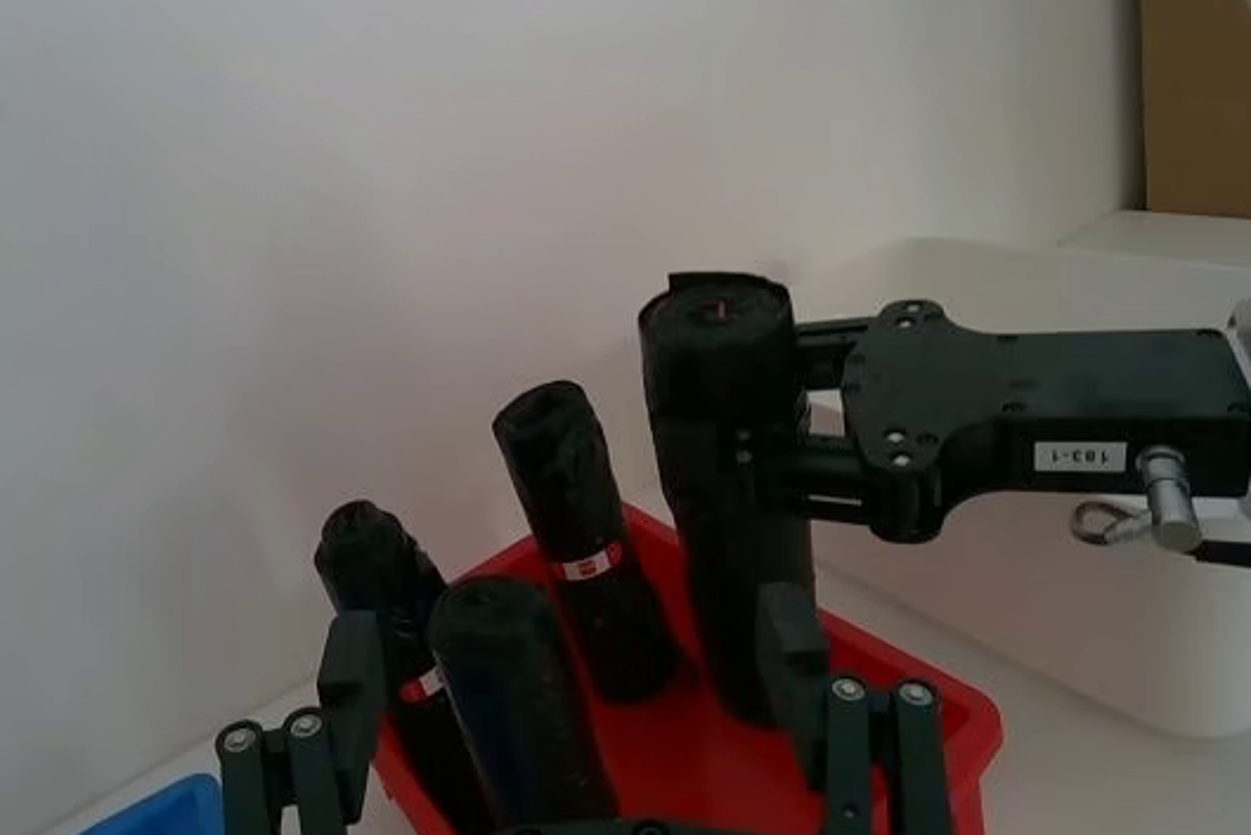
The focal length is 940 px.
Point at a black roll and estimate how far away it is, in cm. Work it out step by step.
Location: (497, 642)
Edges: (465, 727), (578, 684)
Apparent span = √((578 − 465)² + (727 − 684)²) = 121 px
Real span ≈ 3.7 cm
Depth = focal length × real span ÷ apparent span = 940 × 3.7 ÷ 121 = 28.7 cm
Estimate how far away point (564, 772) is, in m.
0.289
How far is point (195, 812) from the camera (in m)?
0.383
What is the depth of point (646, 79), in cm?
58.2
